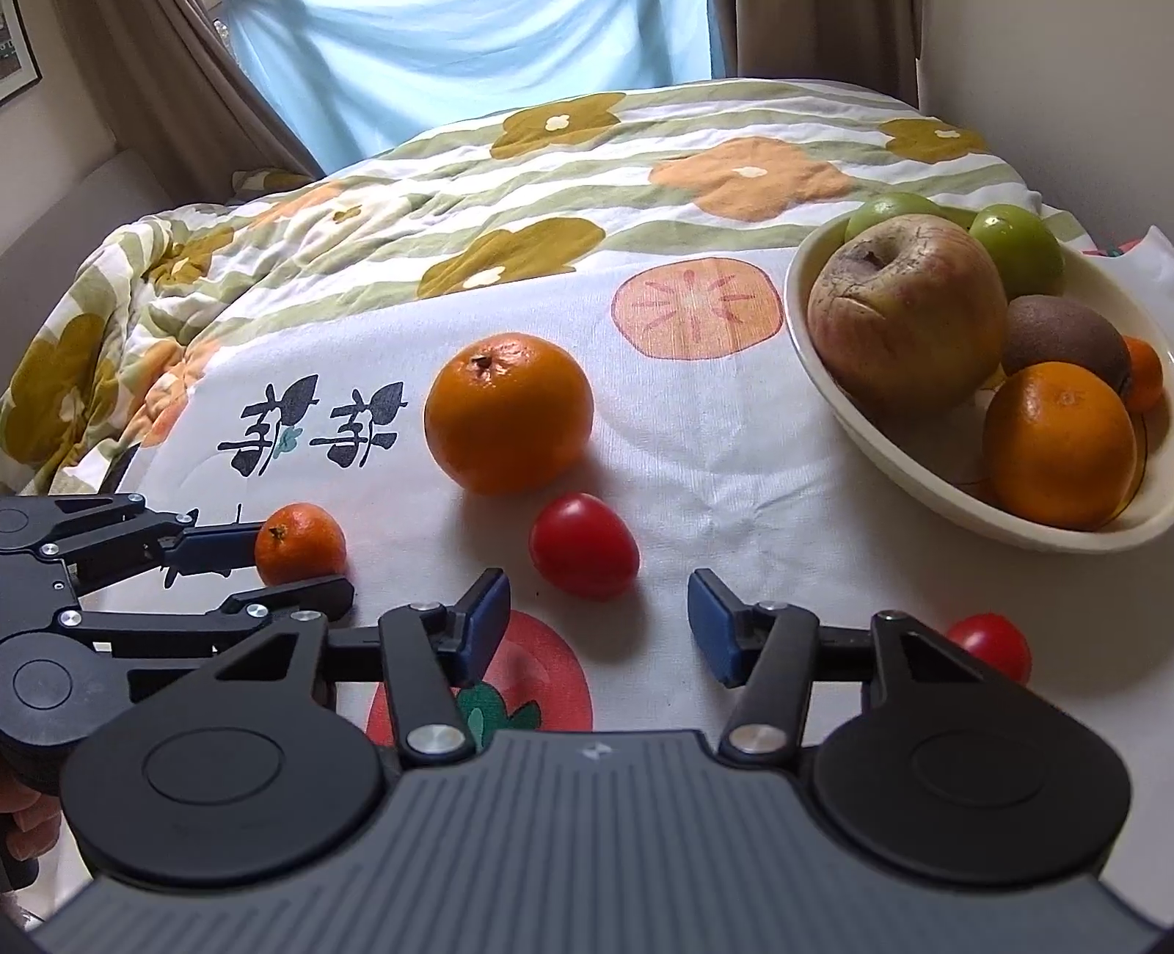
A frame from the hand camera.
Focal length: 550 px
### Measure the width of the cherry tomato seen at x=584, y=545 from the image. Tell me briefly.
Somewhere near 3.6 centimeters.

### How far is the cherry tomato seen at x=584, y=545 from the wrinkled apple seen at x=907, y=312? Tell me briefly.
Estimated: 11.9 centimeters.

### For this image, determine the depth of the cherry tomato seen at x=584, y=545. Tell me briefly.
Maybe 16.1 centimeters.

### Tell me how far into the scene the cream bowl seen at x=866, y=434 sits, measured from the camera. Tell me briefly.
Roughly 14.8 centimeters from the viewpoint.

